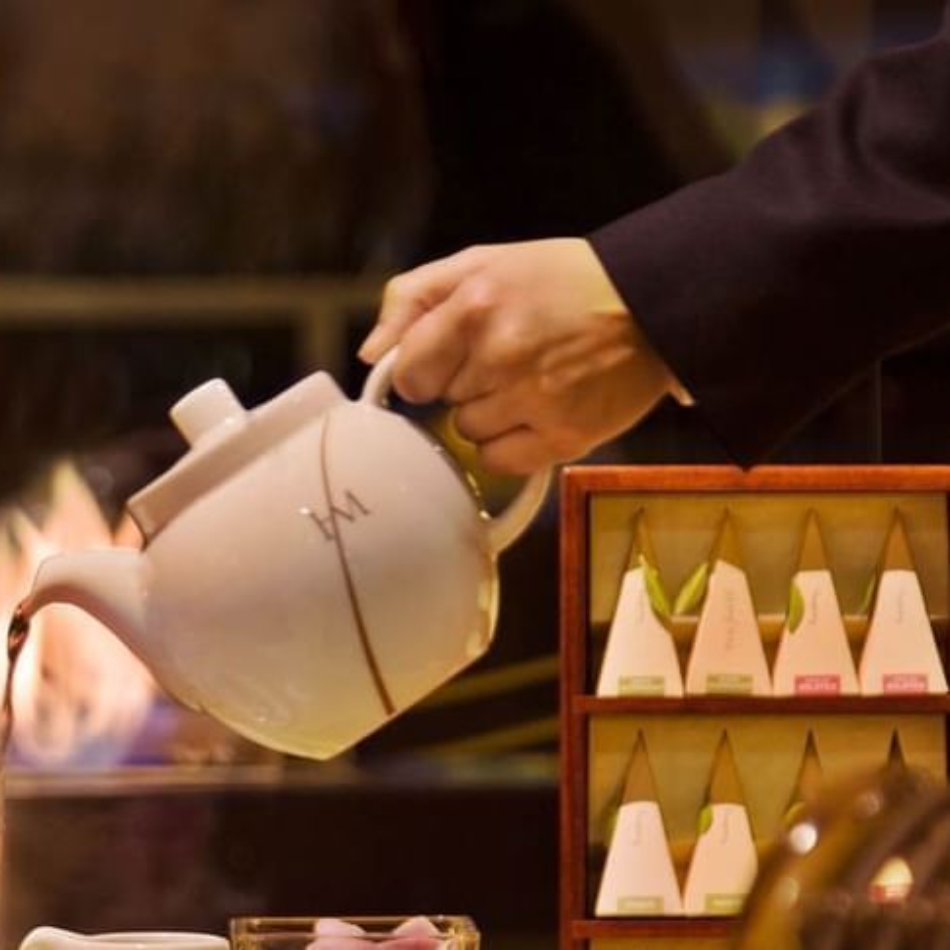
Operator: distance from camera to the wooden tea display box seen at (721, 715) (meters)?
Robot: 1.915 meters
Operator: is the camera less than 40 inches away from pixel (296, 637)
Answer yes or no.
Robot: No
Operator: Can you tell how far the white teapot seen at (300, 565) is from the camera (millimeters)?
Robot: 1664 millimeters
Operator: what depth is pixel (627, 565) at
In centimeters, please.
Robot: 191.9 centimeters
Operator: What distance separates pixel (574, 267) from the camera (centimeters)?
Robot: 166.6 centimeters
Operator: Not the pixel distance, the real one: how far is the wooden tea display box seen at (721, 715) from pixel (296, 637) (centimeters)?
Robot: 30.3 centimeters
